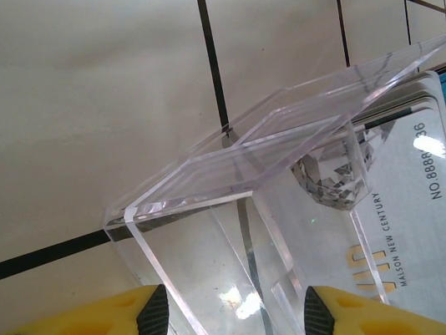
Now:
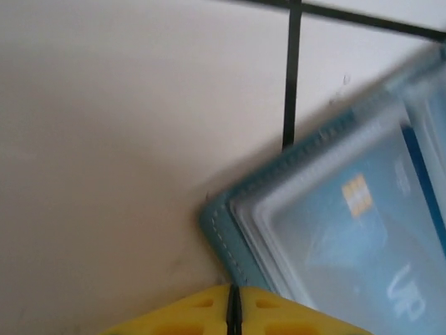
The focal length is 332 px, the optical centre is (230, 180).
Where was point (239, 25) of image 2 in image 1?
out of view
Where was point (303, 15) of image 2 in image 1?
out of view
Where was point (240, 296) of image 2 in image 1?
on the gripper
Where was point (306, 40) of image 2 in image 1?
out of view
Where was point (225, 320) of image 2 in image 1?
on the gripper
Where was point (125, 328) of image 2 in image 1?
on the gripper
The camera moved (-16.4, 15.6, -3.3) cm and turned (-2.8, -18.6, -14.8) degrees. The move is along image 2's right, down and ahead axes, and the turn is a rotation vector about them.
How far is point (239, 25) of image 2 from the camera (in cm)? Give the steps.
Same point in image 1: out of view, so can't triangulate
Depth ≈ 8.9 cm
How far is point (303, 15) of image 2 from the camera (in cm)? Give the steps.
Same point in image 1: out of view, so can't triangulate
Depth ≈ 9.6 cm
